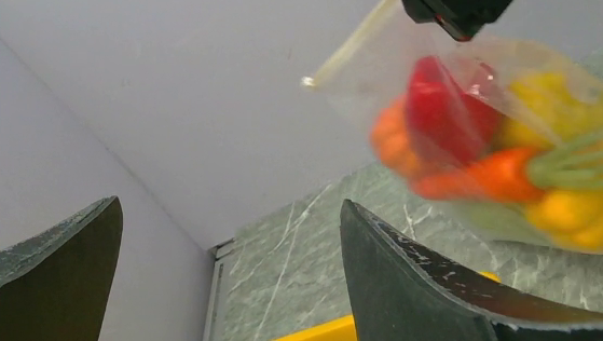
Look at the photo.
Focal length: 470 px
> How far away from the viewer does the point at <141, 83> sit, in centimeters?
64.1 centimeters or so.
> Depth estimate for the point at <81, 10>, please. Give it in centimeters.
The point at <81, 10> sits about 58.2 centimeters away.
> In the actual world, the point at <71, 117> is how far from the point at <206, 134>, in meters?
About 0.200 meters.
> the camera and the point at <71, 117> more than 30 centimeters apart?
Yes.
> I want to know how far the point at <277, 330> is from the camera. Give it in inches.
It's 22.5 inches away.
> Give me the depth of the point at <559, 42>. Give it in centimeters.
Maybe 62.8 centimeters.
